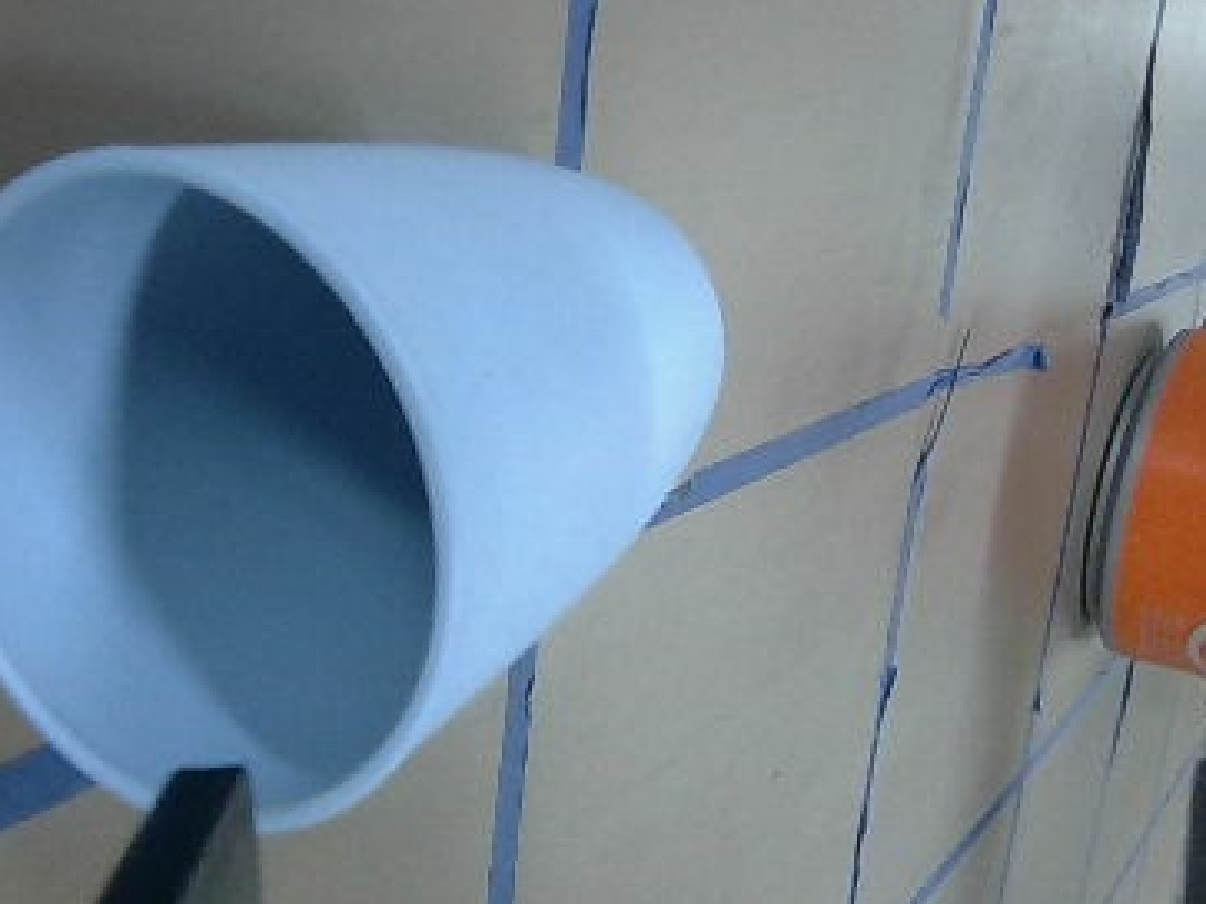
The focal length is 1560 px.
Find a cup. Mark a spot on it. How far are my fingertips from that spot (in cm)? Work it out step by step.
Where the fingertips would meet: pixel (720, 780), depth ≈ 15.9 cm
Cup: pixel (290, 427), depth ≈ 23.8 cm
Forward = object depth - fingertip depth = 23.8 - 15.9 = 7.9 cm
Right of the fingertips ≈ -6.0 cm
Down from the fingertips ≈ -3.5 cm
Distance = √(forward² + right² + down²) = √(7.9² + (-6.0)² + (-3.5)²) = 10.5 cm
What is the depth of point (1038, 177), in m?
0.579
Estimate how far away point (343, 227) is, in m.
0.160
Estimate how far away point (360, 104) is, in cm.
24.9
